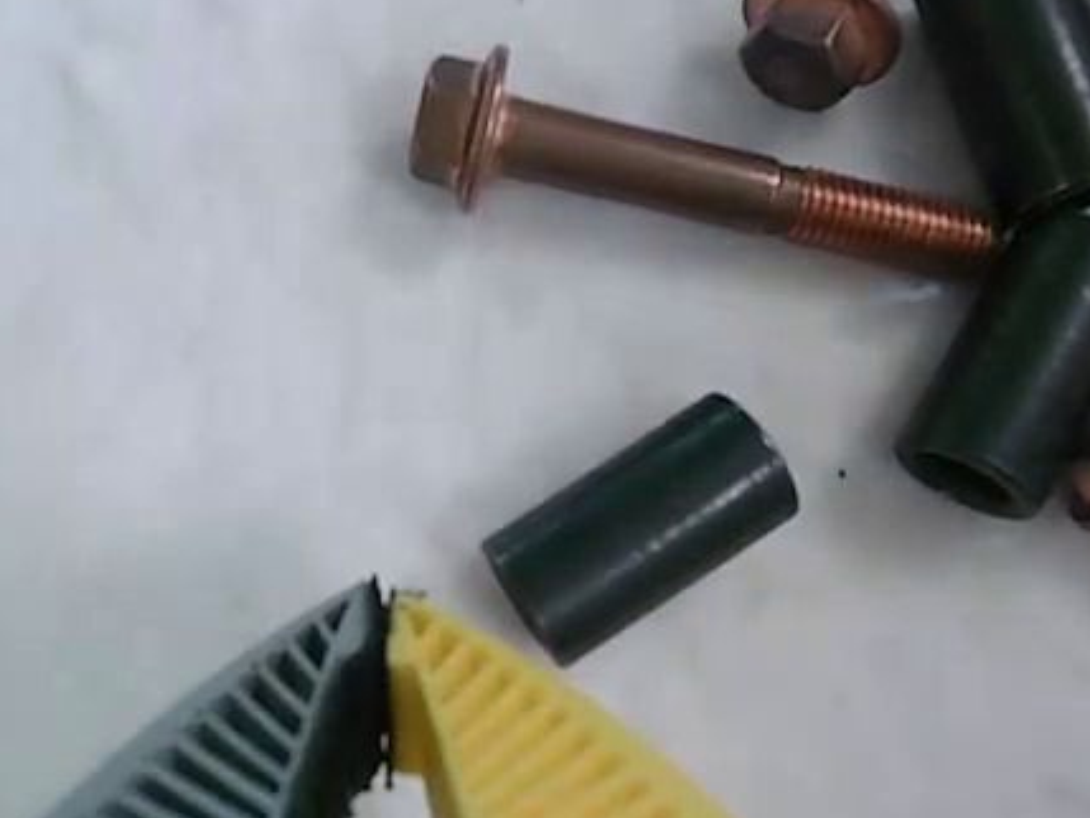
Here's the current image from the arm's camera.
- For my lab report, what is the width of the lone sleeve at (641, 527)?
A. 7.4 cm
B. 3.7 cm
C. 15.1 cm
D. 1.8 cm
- D
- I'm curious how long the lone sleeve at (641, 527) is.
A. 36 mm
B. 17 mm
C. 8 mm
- A
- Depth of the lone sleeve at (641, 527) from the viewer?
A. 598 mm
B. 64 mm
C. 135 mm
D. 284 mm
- C
